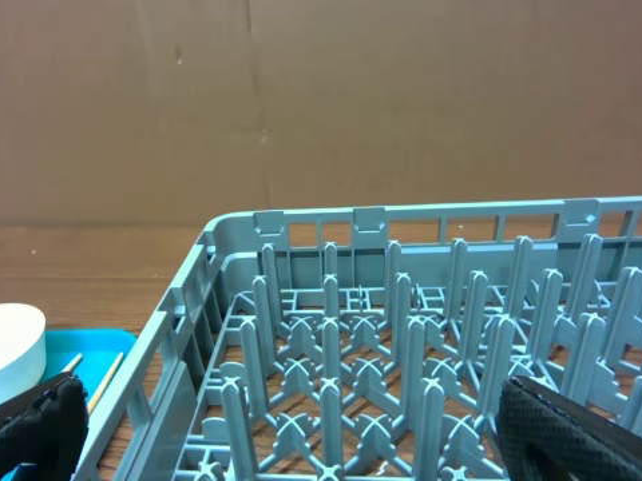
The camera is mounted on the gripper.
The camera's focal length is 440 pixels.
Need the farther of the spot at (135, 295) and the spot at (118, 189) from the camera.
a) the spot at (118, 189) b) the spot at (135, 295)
a) the spot at (118, 189)
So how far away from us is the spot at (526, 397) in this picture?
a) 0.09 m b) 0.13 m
a) 0.09 m
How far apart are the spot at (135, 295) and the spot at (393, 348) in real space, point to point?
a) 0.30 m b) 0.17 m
a) 0.30 m
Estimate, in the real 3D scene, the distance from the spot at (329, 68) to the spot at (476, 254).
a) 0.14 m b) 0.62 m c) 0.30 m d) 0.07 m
c) 0.30 m
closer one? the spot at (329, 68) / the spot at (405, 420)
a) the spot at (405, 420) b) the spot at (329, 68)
a) the spot at (405, 420)
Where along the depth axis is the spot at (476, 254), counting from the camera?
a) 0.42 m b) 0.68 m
a) 0.42 m
